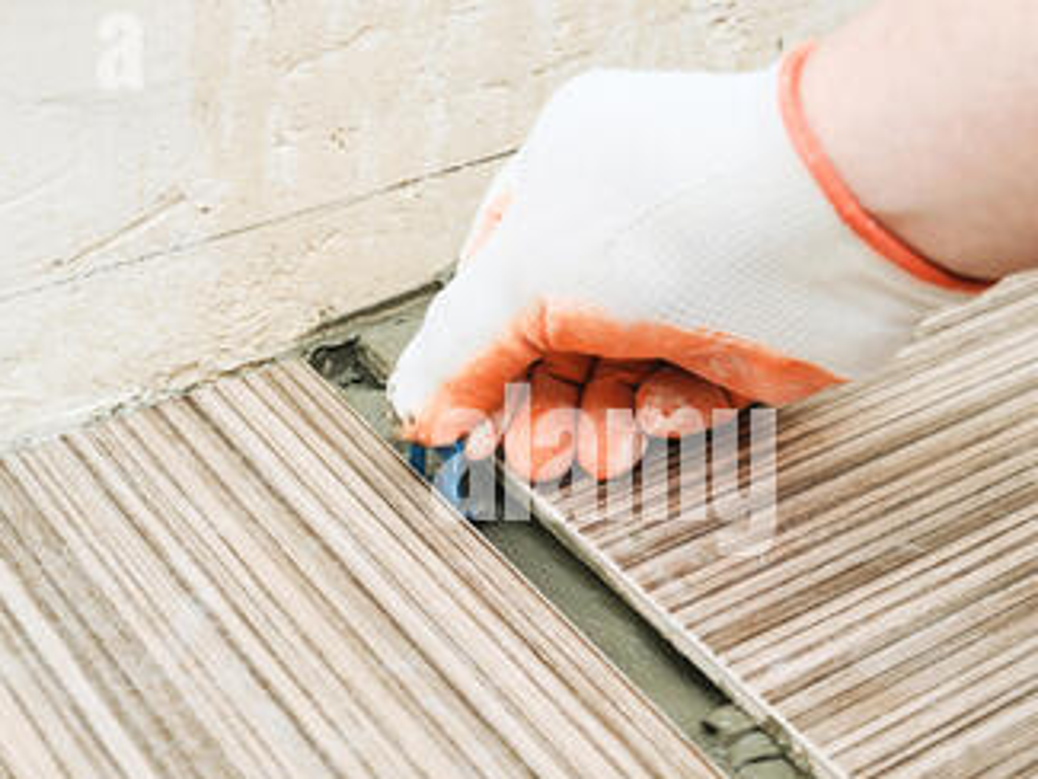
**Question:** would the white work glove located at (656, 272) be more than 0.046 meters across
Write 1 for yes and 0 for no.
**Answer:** 1

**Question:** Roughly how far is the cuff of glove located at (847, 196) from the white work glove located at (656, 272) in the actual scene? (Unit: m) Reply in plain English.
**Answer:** The vector from the cuff of glove located at (847, 196) to the white work glove located at (656, 272) has a length of 0.060 meters.

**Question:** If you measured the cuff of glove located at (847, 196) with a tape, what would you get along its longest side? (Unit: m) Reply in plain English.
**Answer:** At full length, the cuff of glove located at (847, 196) measures close to 0.078 meters.

